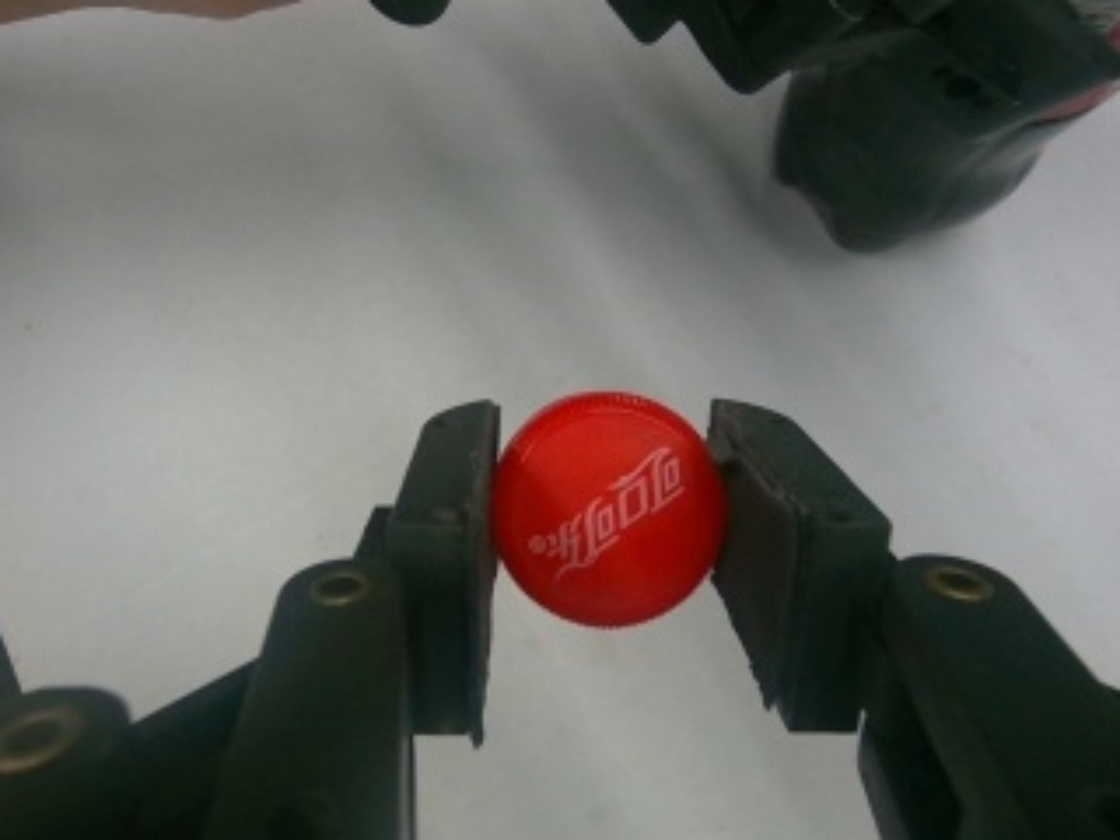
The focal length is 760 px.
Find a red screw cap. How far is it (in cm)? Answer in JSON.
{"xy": [603, 509], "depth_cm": 8.9}
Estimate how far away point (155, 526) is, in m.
0.200
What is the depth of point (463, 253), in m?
0.212
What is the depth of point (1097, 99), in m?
0.138
